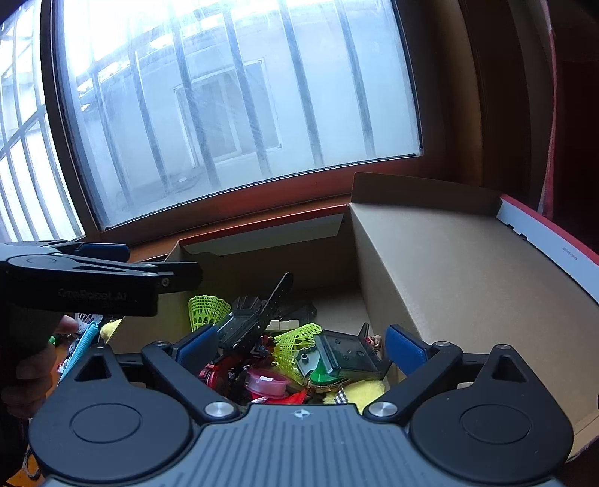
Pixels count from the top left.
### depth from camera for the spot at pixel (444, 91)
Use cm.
Around 35.8 centimetres

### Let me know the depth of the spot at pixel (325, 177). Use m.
Around 0.442 metres

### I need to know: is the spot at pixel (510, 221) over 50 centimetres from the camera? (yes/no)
No

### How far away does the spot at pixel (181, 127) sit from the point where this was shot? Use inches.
Around 20.6 inches

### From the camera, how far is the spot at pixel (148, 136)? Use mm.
Around 523 millimetres

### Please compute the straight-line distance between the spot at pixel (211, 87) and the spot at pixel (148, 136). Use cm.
Around 18.5 centimetres

